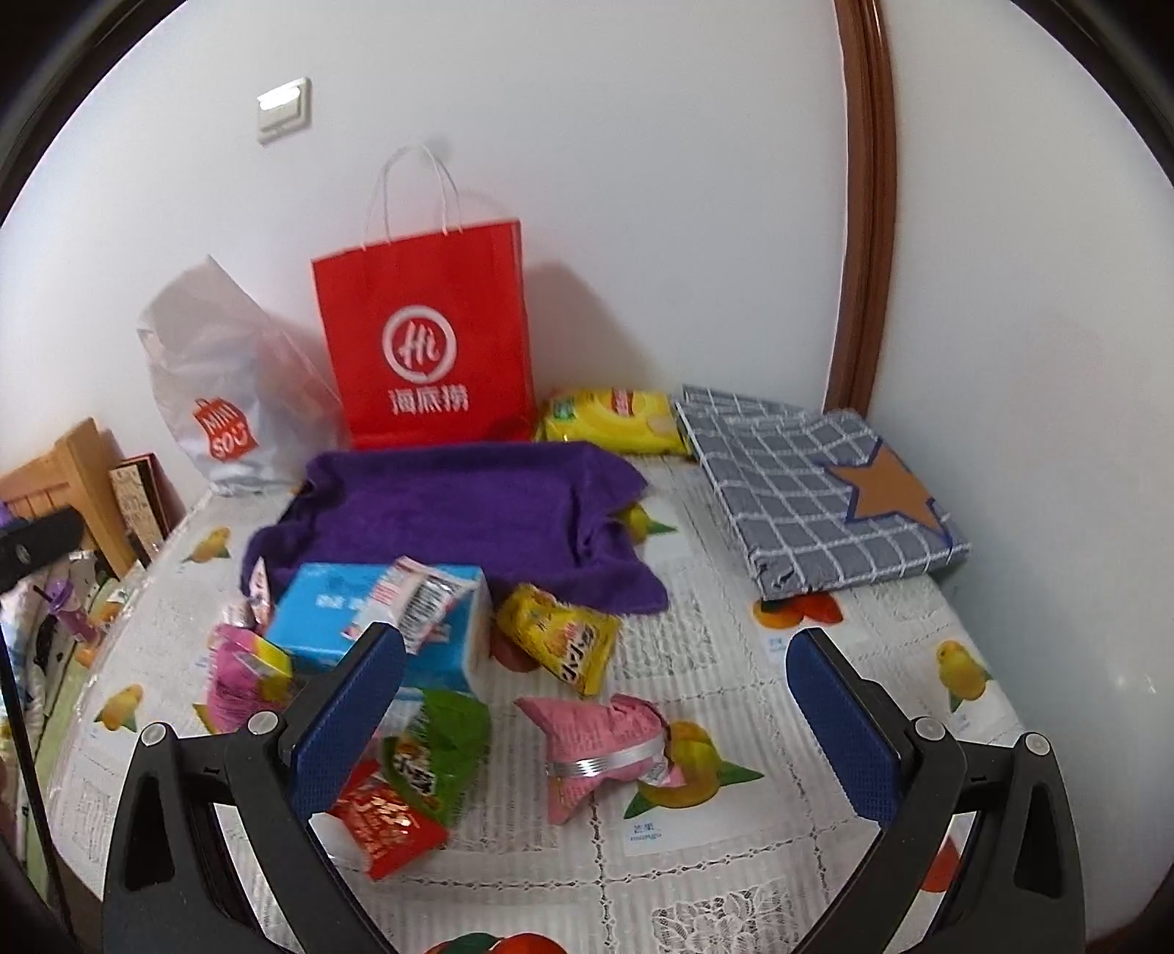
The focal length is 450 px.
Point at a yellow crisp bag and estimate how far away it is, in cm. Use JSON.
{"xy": [572, 641], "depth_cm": 28.6}
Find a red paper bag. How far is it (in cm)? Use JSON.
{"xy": [422, 316], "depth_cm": 41.3}
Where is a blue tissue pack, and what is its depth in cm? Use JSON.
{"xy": [323, 597], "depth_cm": 27.0}
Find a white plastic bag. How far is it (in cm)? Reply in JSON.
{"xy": [246, 405], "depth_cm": 40.0}
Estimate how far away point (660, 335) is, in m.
0.576
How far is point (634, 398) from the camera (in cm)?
55.7
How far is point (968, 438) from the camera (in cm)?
37.7
